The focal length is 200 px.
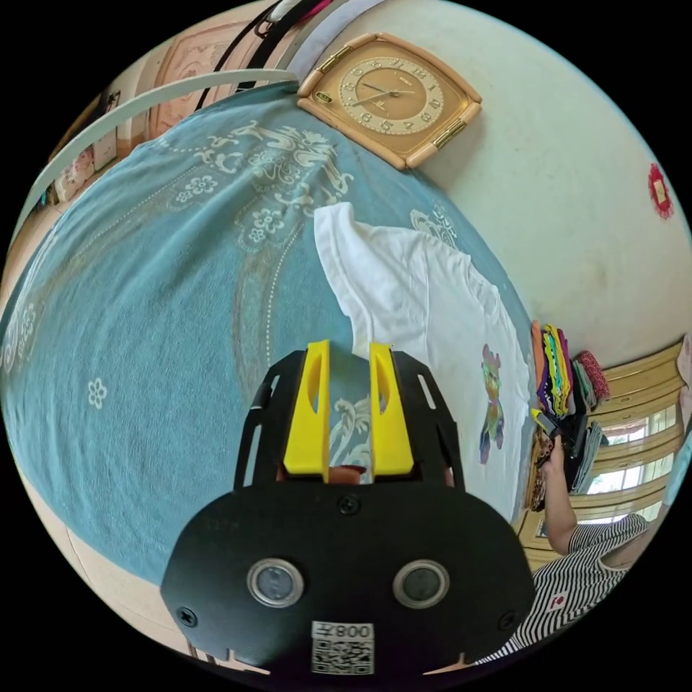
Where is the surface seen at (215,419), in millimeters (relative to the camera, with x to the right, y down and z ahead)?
(-111, 55, 142)

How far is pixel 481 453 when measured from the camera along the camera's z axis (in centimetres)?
34.5

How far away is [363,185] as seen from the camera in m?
0.32

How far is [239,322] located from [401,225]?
345 mm

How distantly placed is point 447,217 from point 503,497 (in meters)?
0.85

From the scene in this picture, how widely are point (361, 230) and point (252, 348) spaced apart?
0.754 feet

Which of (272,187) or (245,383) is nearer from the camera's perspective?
(245,383)

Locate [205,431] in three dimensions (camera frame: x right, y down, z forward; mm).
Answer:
(-118, 64, 135)

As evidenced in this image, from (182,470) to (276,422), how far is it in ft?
0.44

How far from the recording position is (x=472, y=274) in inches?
18.40

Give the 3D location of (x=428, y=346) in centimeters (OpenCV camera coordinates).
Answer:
(12.1, -1.0, 29.7)

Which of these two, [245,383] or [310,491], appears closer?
[310,491]

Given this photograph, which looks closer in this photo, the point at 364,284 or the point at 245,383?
the point at 245,383

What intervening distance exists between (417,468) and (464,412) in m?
0.33

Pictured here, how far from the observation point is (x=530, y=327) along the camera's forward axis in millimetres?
853

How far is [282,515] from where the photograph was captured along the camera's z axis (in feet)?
0.14

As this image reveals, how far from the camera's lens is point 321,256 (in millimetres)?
228

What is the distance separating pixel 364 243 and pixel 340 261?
0.172 feet

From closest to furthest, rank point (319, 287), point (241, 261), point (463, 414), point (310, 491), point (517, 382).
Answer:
point (310, 491), point (241, 261), point (319, 287), point (463, 414), point (517, 382)

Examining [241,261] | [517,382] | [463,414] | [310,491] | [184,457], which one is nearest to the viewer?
[310,491]

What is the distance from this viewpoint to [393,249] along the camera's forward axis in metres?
0.30

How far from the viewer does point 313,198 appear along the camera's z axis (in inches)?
9.48

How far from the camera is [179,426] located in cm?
12.4
